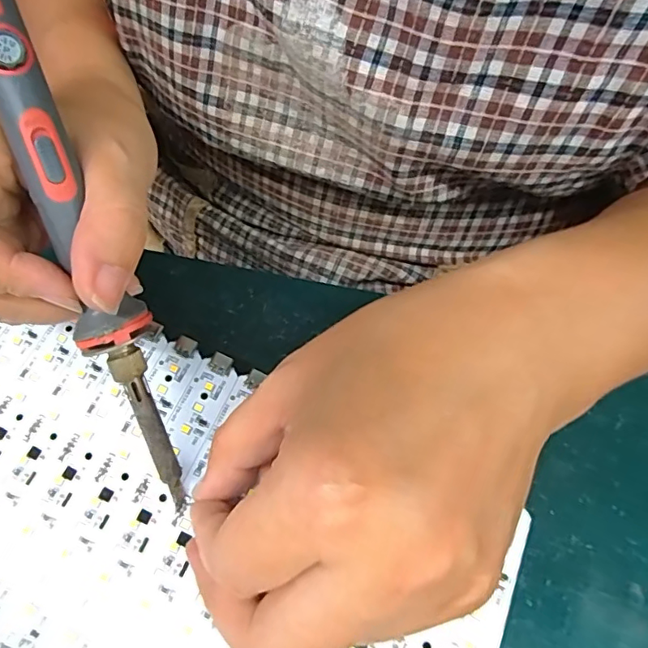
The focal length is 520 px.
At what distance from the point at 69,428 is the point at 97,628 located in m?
0.073

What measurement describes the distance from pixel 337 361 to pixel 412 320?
24 mm

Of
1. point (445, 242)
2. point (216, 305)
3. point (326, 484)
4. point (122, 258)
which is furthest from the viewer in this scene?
point (445, 242)

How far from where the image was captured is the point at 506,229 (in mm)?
278

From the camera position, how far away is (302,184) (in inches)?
10.34

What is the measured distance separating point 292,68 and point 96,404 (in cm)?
15.7

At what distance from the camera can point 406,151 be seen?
20.2 centimetres

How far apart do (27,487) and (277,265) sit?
16.9 centimetres

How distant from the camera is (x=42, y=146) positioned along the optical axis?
146mm

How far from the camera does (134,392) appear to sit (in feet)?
0.572

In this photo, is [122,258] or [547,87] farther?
[547,87]

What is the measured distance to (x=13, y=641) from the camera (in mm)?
162

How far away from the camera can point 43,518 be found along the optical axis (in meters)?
0.180

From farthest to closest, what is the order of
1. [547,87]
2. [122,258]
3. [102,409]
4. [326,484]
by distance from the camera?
1. [102,409]
2. [547,87]
3. [122,258]
4. [326,484]

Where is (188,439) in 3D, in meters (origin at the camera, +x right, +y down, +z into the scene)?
(-0.056, 0.046, 0.203)

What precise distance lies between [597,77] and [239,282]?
157 millimetres

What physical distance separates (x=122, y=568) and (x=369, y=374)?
0.389 ft

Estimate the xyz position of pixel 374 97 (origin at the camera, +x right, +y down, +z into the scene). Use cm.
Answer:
(1.5, -8.1, 18.8)

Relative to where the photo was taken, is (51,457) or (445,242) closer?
(51,457)

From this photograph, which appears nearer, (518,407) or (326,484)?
(326,484)

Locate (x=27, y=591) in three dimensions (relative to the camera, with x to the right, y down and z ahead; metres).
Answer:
(-0.107, 0.095, 0.169)

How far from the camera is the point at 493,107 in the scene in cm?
18.6

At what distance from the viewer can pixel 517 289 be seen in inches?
6.46
